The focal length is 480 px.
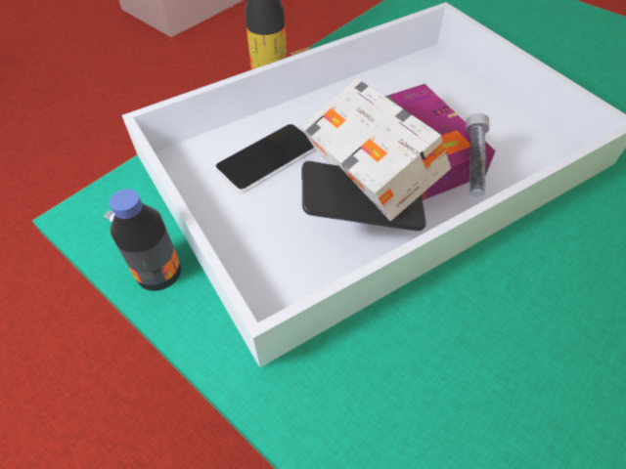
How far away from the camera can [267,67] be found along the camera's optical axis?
0.743 metres

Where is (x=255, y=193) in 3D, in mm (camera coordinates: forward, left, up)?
(679, 81, 58)

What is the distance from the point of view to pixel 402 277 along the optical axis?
56.8 centimetres

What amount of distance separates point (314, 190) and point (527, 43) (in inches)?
24.78

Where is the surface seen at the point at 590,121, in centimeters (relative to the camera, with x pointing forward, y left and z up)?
(70.7, -41.1, 16.7)

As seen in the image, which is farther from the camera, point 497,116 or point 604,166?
point 497,116

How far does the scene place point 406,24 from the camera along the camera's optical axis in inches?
32.81

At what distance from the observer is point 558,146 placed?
2.415ft

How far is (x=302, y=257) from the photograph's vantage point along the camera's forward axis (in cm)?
61.2

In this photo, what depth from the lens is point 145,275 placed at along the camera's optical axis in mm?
556

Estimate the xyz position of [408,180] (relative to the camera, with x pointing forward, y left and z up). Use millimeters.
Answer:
(537, -107, 61)

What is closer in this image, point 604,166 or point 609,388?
point 609,388

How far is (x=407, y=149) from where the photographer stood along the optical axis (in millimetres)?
528

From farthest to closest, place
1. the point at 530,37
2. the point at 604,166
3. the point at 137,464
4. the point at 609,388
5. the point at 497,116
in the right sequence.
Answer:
the point at 137,464 → the point at 530,37 → the point at 497,116 → the point at 604,166 → the point at 609,388

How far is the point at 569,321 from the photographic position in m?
0.557

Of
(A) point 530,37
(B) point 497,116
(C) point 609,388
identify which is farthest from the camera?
(A) point 530,37

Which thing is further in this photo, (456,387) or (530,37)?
(530,37)

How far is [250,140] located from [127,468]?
2.547 feet

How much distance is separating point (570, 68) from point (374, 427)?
74.4cm

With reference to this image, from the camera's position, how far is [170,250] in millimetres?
560

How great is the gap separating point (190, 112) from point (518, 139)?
508mm

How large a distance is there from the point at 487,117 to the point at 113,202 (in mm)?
484

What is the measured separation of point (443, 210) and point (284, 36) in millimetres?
369
